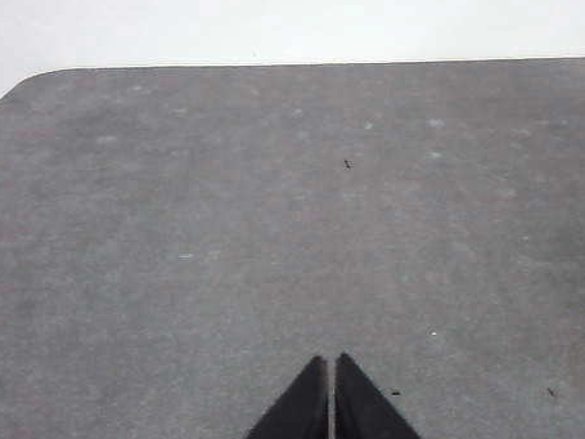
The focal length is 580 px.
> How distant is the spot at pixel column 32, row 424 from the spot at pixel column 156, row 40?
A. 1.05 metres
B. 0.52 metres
B
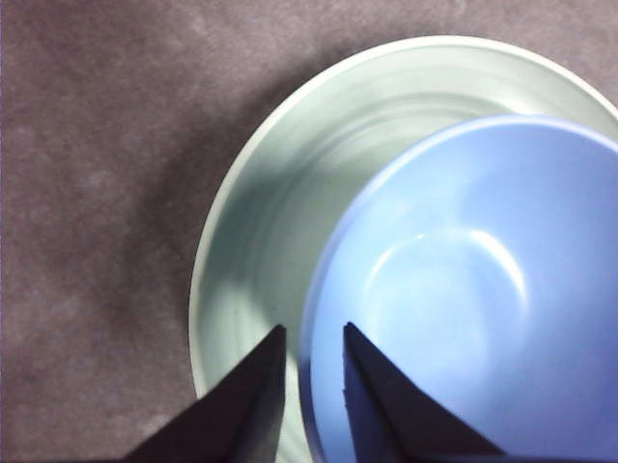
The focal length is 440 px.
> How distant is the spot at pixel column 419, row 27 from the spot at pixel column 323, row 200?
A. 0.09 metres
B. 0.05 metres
A
